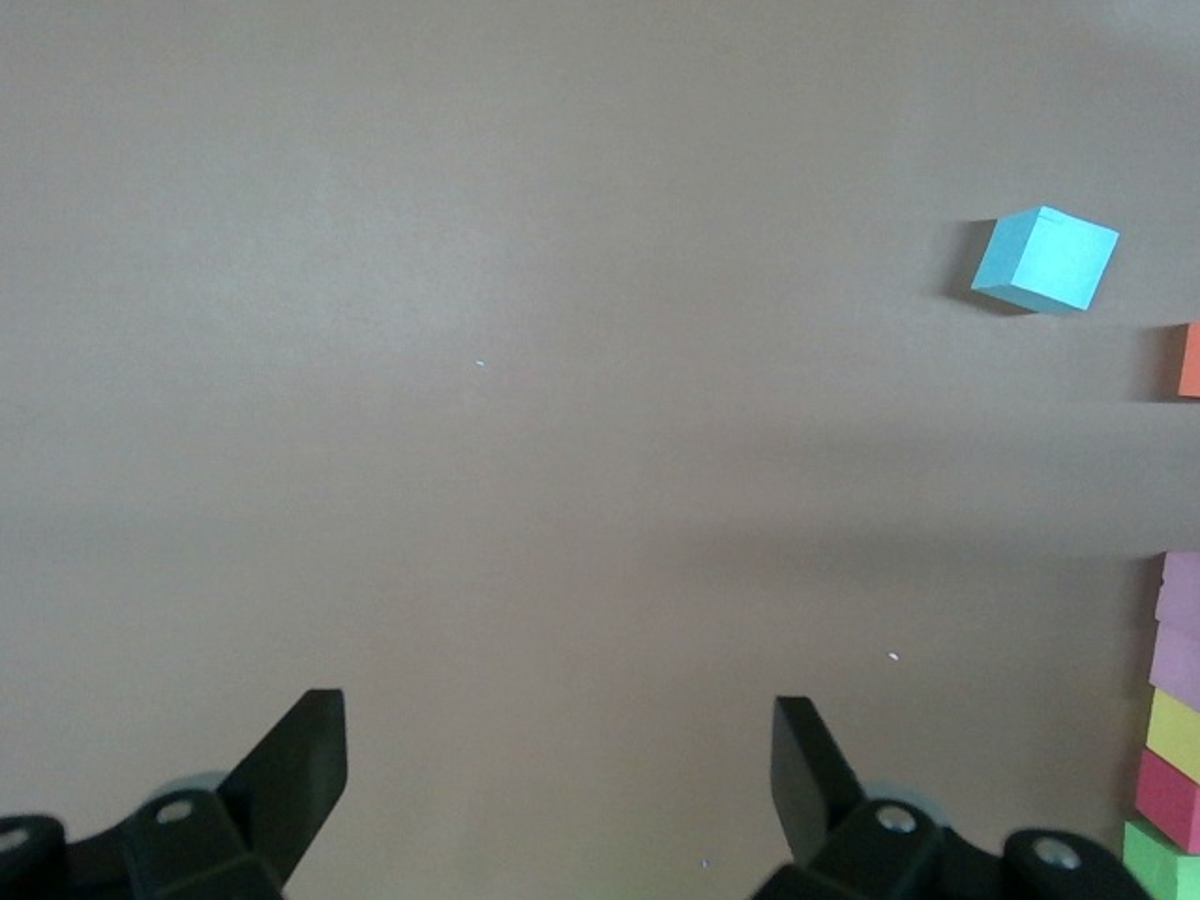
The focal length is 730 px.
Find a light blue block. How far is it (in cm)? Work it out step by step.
Location: (1043, 259)
Edge pixels: (988, 240), (1099, 280)
Apparent size = sqrt((1099 - 988)**2 + (280 - 240)**2) = 118 px
Real size ~ 8.3 cm
Distance = focal length * real size / apparent size = 730 * 8.3 / 118 = 51.3 cm
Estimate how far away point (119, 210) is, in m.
0.581
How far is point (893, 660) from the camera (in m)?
0.637
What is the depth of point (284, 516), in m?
0.619
